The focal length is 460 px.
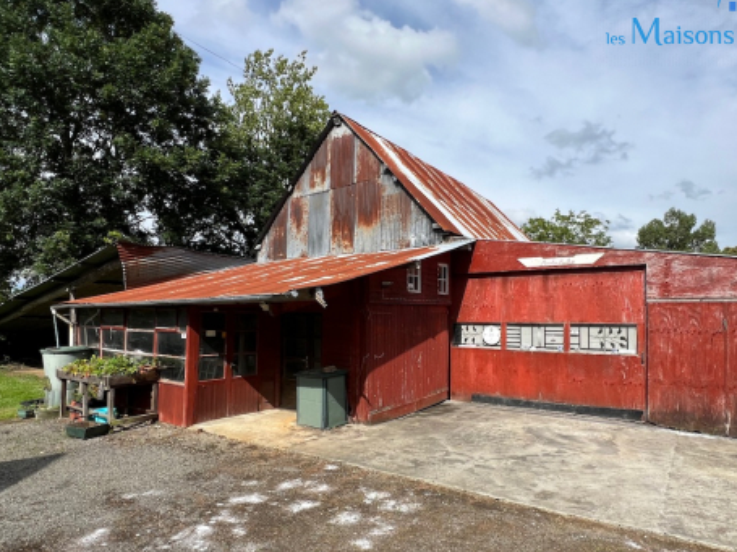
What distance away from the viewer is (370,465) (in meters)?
6.39

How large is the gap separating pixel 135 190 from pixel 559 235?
27.7m

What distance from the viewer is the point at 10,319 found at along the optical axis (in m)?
17.2

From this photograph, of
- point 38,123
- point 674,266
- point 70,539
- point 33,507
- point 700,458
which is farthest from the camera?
point 38,123

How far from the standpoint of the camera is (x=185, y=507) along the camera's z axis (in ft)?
16.8

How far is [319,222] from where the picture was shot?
13963mm

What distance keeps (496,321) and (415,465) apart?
17.7 ft

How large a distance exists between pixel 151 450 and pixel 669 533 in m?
7.18

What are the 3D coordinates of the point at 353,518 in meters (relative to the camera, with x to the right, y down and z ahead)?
(-0.15, 2.59, 4.72)

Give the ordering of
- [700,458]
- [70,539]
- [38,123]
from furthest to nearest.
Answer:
[38,123] > [700,458] > [70,539]

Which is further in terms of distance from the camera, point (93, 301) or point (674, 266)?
point (93, 301)

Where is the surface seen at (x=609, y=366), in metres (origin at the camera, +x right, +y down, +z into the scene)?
(5.12, 1.93, 9.20)

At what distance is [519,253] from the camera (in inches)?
416

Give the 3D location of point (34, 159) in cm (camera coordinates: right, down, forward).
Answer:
(-1201, -415, 1784)

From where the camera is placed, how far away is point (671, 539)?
4.10 metres

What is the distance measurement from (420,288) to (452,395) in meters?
3.16

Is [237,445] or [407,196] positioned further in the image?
[407,196]

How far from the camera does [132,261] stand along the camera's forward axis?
42.0 ft

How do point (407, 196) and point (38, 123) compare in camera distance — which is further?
point (38, 123)

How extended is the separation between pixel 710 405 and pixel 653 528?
16.8 ft

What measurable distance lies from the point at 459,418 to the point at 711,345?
5.03 m

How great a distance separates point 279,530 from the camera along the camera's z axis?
4503mm

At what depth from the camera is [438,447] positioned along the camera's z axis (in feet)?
23.9
